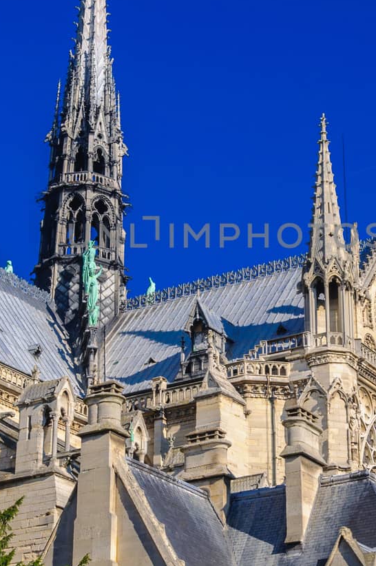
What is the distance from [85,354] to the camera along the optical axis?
209ft

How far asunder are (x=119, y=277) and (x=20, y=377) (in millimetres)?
14066

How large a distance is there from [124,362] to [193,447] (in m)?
31.5

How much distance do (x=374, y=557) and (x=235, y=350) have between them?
3269cm

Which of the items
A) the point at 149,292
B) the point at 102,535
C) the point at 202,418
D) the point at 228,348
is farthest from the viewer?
the point at 149,292

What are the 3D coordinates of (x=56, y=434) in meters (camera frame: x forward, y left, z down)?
(35.73, 3.11, 3.60)

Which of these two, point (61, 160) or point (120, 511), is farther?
point (61, 160)

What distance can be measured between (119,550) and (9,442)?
13692mm

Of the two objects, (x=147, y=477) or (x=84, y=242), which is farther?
(x=84, y=242)

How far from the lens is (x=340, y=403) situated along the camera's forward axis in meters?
50.4

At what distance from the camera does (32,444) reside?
35.4 m

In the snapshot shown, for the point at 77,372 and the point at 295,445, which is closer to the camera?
the point at 295,445

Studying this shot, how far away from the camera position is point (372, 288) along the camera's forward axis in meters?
56.1

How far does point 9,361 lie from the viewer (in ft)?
189

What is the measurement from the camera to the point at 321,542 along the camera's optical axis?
26.6 metres

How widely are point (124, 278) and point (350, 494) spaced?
43.4 m

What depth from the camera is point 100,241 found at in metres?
70.3

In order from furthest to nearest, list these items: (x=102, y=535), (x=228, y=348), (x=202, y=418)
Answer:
(x=228, y=348) > (x=202, y=418) > (x=102, y=535)

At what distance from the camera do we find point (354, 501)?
26.9 m

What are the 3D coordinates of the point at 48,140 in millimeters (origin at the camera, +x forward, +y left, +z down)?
(73303, 6840, -7009)

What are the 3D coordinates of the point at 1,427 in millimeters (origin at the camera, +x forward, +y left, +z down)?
(41106, 5083, 3953)

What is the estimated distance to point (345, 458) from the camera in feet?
161

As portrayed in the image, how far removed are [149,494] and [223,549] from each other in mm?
2205
